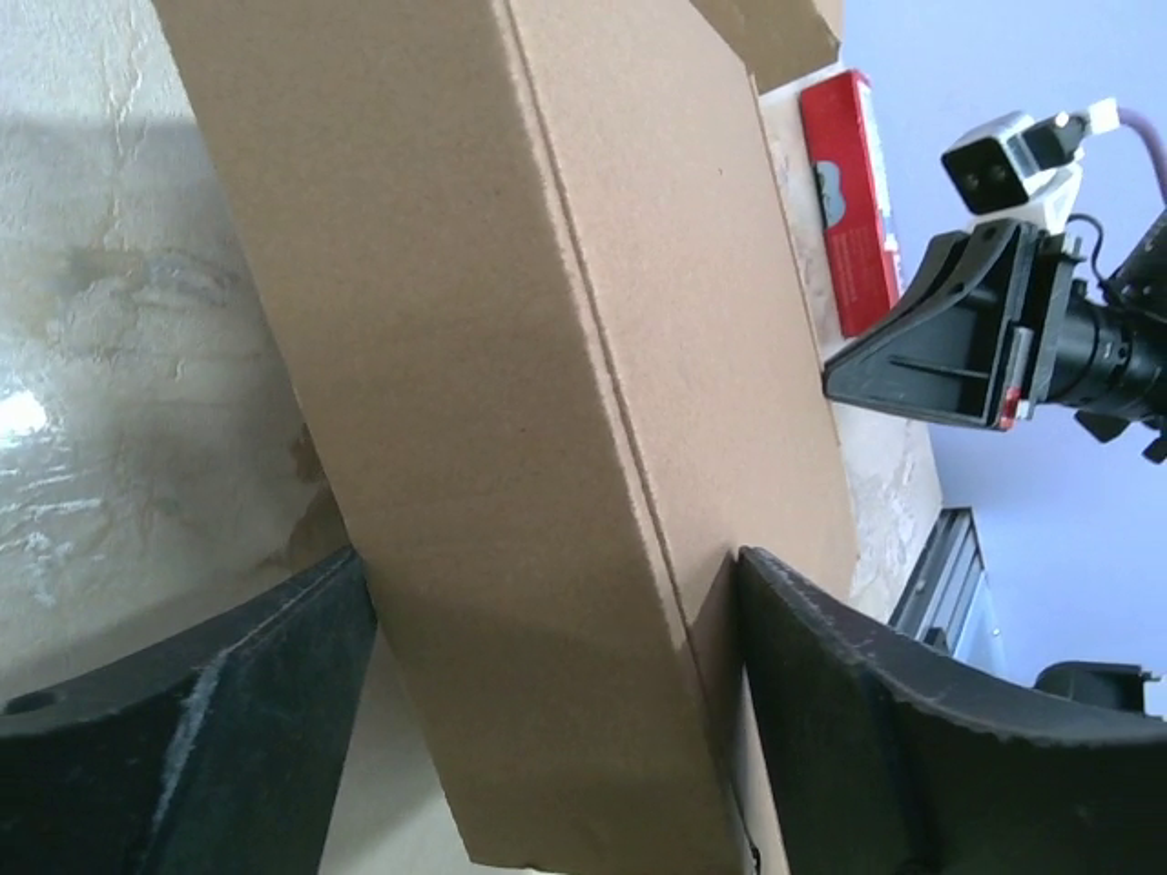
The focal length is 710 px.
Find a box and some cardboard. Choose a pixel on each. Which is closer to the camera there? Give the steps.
Box: at (841, 128), depth ≈ 50.6 cm
Cardboard: at (507, 214), depth ≈ 10.2 cm
Compare the depths: 10.2 < 50.6
Closer to the camera: cardboard
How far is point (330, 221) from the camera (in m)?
0.109
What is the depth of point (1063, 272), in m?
0.324
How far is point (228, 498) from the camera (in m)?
0.182
